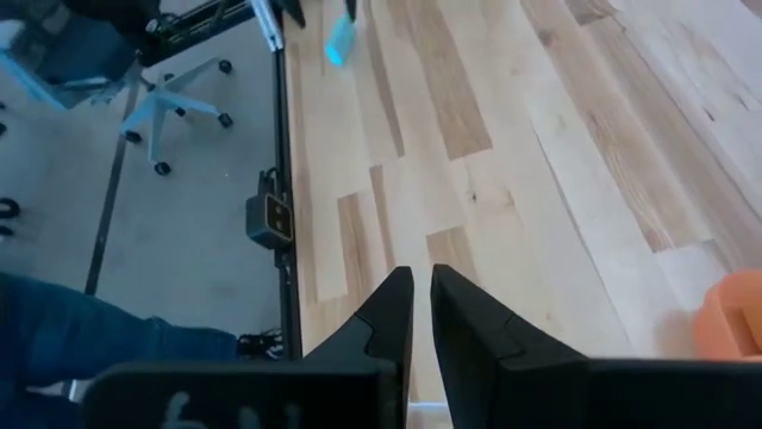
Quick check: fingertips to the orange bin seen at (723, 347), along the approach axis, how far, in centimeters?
about 9.4 centimetres
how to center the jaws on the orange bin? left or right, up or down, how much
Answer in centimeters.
right 19.5 centimetres, then down 9.9 centimetres
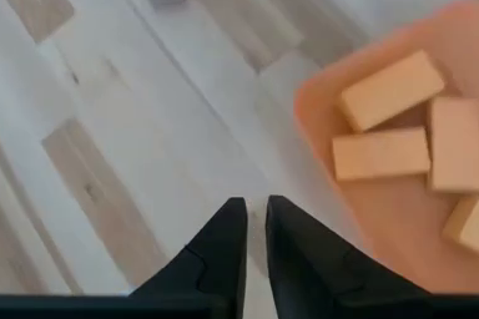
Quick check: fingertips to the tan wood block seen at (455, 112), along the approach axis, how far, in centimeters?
about 16.6 centimetres
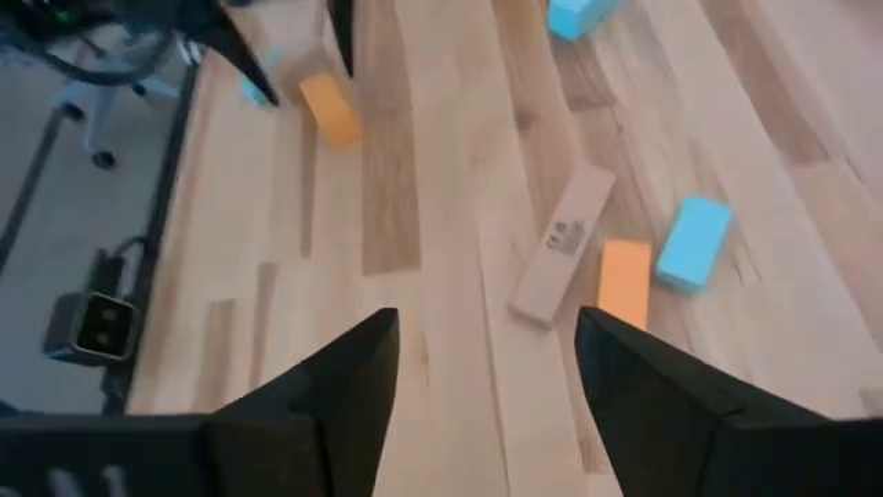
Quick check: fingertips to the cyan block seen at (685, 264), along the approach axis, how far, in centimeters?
about 16.5 centimetres
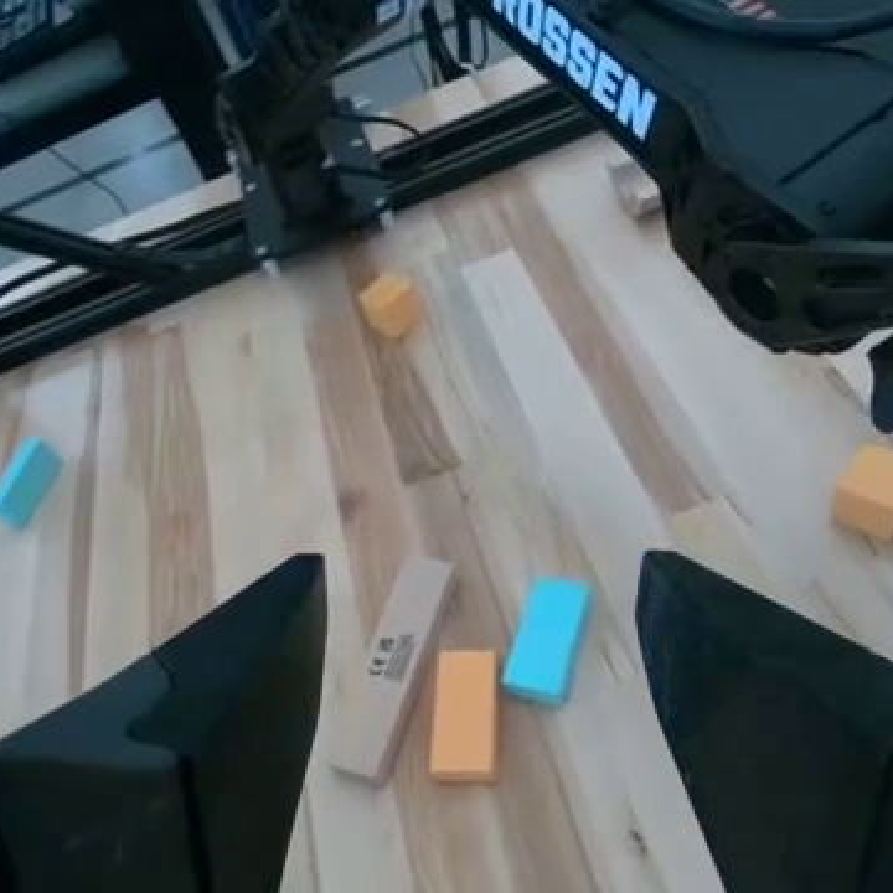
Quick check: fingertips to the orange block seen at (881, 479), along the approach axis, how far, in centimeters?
about 26.2 centimetres
